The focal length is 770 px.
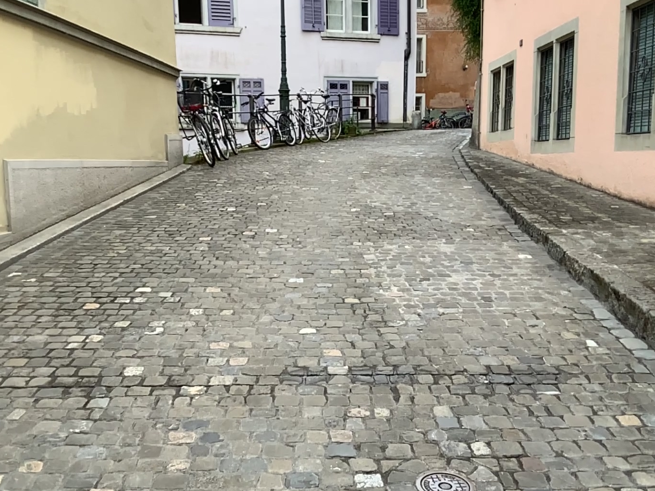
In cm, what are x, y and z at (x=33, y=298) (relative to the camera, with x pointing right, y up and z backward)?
(-170, -30, -437)

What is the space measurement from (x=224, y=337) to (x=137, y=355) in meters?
0.45

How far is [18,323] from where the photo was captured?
396 cm

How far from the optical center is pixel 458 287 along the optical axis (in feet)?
15.5

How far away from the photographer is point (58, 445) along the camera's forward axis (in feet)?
8.89

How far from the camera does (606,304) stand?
14.0ft

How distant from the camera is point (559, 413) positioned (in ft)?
9.85

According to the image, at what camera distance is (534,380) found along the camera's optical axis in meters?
3.30

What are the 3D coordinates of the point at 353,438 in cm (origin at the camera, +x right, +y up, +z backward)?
(10, -71, -279)

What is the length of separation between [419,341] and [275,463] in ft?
4.47

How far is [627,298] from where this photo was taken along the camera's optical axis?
4.05 metres

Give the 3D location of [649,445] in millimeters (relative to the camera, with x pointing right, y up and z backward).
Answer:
(1154, -718, -2758)

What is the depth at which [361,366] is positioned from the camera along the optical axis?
3.46 metres

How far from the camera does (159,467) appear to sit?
2573mm
